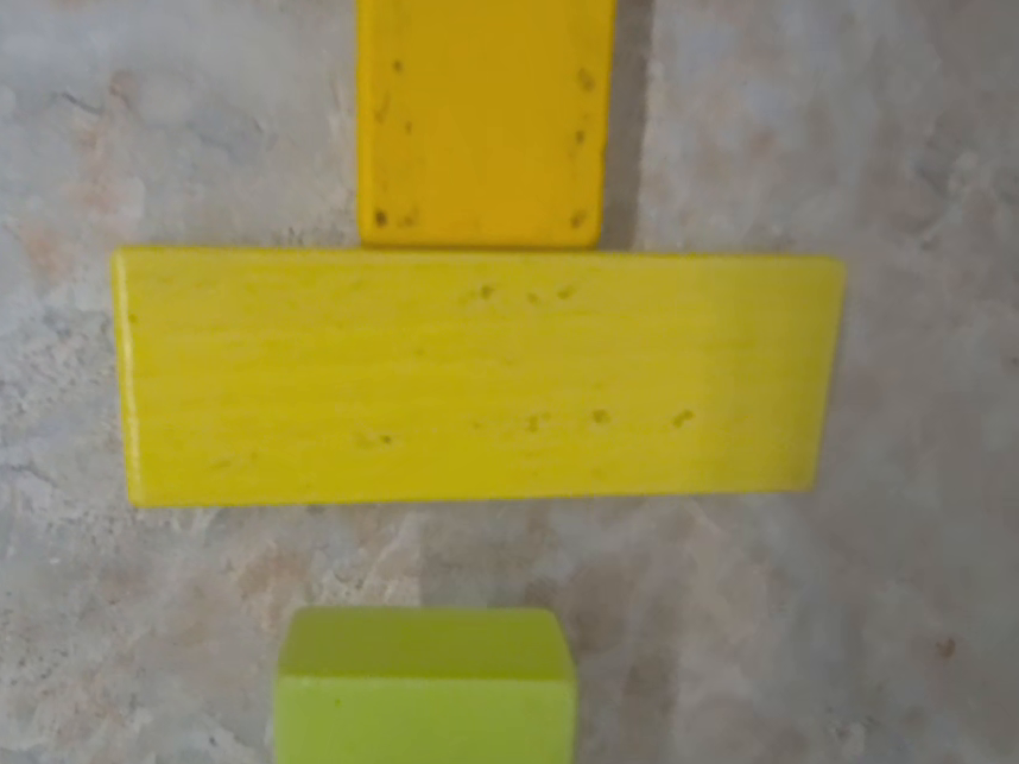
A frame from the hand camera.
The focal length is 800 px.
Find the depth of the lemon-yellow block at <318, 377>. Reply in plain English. Roughly 99 mm from the viewpoint.
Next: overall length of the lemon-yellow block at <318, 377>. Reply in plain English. Roughly 92 mm.
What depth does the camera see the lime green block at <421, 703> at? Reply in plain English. That's 77 mm.
